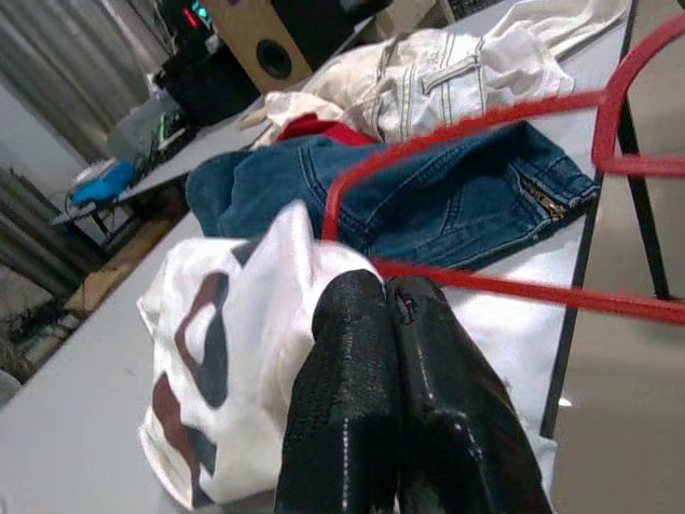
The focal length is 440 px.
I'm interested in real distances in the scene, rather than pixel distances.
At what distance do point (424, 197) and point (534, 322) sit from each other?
120mm

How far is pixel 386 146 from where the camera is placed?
35.7cm

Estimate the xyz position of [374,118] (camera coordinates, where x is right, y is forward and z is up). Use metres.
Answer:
(0.031, 0.415, 0.132)

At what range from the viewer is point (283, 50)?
114.8 cm

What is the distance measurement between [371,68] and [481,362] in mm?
457

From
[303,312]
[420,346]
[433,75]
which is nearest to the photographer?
[420,346]

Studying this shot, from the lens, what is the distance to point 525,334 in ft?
0.794

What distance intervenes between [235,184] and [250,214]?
41mm

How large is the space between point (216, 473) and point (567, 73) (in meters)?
0.462

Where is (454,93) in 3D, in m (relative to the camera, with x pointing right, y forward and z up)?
(0.091, 0.355, 0.133)

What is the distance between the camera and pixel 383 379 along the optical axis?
62mm

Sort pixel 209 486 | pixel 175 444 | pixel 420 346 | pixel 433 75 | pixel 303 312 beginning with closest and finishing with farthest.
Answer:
pixel 420 346 < pixel 303 312 < pixel 209 486 < pixel 175 444 < pixel 433 75

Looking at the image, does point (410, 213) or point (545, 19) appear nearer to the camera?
point (410, 213)

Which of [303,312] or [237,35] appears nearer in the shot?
[303,312]

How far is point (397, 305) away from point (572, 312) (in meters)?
0.199

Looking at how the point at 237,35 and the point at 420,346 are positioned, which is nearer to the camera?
the point at 420,346

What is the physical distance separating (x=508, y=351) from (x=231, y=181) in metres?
0.301

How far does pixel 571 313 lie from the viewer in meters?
0.237

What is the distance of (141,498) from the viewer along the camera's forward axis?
0.320 metres

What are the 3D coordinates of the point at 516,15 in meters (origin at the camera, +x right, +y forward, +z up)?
(0.198, 0.493, 0.275)

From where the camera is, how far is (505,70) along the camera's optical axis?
439 millimetres

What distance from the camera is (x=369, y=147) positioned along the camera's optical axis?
359 mm

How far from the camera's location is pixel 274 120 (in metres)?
0.642
